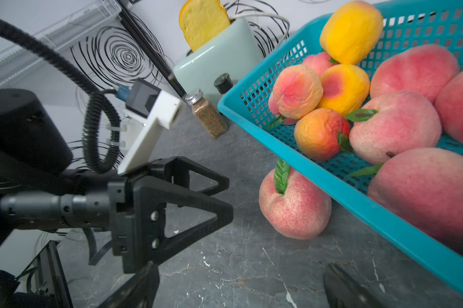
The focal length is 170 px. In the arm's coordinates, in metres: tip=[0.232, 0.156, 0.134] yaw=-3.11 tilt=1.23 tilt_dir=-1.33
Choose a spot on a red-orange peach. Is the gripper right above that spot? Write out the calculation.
Red-orange peach: pixel (297, 212)
Where the gripper would land: (306, 281)
Offset right in the picture ≈ 0.017 m (measured parallel to the ground, though from here the point appears left of the landing spot)
Offset up in the picture ≈ 0.045 m
Picture right, in the arm's axes = (cos(yaw), sin(yaw)) = (cos(-3.11), sin(-3.11)) = (-1.000, -0.032)
Picture up, in the arm's axes = (-sin(yaw), cos(yaw)) = (0.032, -1.000)
Move = offset right × picture right + offset up × picture up = 0.017 × (-1.000, -0.032) + 0.045 × (0.032, -1.000) = (-0.016, -0.046) m
Goal = tip + move = (0.232, 0.156) + (-0.016, -0.046) = (0.216, 0.110) m
Distance to move = √((-0.016)² + (-0.046)²) = 0.049 m
Lined up (within 0.02 m)? 0.049 ≥ 0.02, so no
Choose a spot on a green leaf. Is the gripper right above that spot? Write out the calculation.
Green leaf: pixel (282, 170)
Where the gripper would land: (306, 281)
Offset right in the picture ≈ 0.011 m (measured parallel to the ground, though from here the point appears left of the landing spot)
Offset up in the picture ≈ 0.090 m
Picture right, in the arm's axes = (cos(yaw), sin(yaw)) = (cos(-3.11), sin(-3.11)) = (-1.000, -0.032)
Picture up, in the arm's axes = (-sin(yaw), cos(yaw)) = (0.032, -1.000)
Move = offset right × picture right + offset up × picture up = 0.011 × (-1.000, -0.032) + 0.090 × (0.032, -1.000) = (-0.008, -0.090) m
Goal = tip + move = (0.232, 0.156) + (-0.008, -0.090) = (0.224, 0.066) m
Distance to move = √((-0.008)² + (-0.090)²) = 0.090 m
Lined up (within 0.02 m)? 0.090 ≥ 0.02, so no
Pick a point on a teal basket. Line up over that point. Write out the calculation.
Teal basket: pixel (443, 14)
Where the gripper would land: (306, 281)
Offset right in the picture ≈ 0.225 m
Offset up in the picture ≈ 0.222 m
Picture right, in the arm's axes = (cos(yaw), sin(yaw)) = (cos(-3.11), sin(-3.11)) = (-1.000, -0.032)
Picture up, in the arm's axes = (-sin(yaw), cos(yaw)) = (0.032, -1.000)
Move = offset right × picture right + offset up × picture up = 0.225 × (-1.000, -0.032) + 0.222 × (0.032, -1.000) = (-0.218, -0.229) m
Goal = tip + move = (0.232, 0.156) + (-0.218, -0.229) = (0.014, -0.073) m
Distance to move = √((-0.218)² + (-0.229)²) = 0.316 m
Lined up to begin with (within 0.02 m)? 0.316 ≥ 0.02, so no
